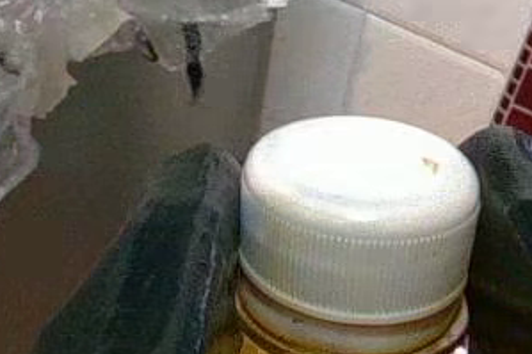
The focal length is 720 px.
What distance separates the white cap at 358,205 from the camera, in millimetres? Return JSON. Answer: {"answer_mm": 75}
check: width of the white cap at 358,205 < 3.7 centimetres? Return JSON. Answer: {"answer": true}
